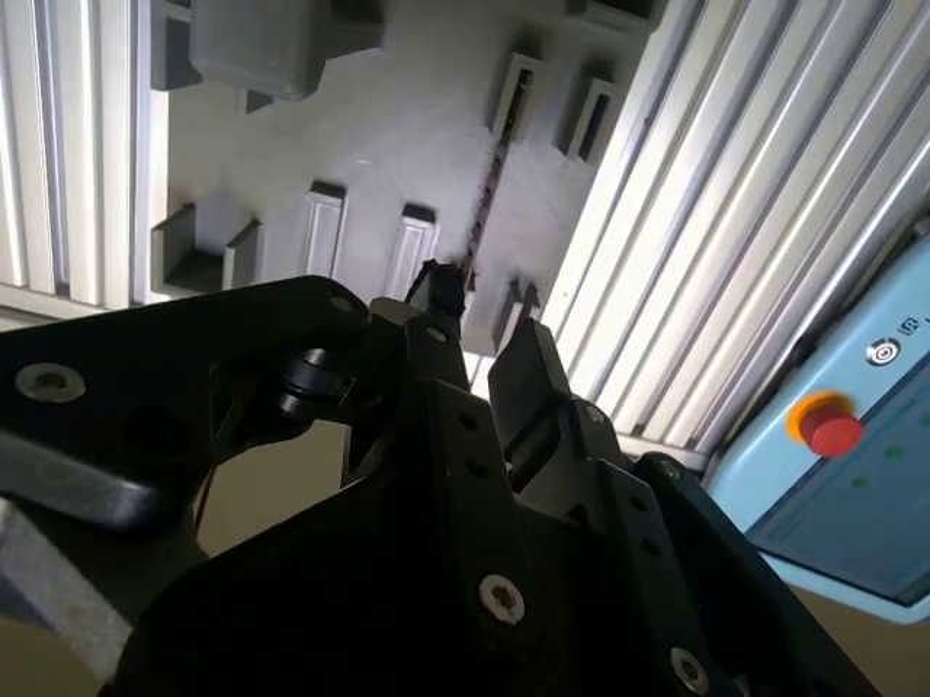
The real width of the red button is roughly 3.0 centimeters.
By my estimate, the red button is 31.2 centimeters from the camera.
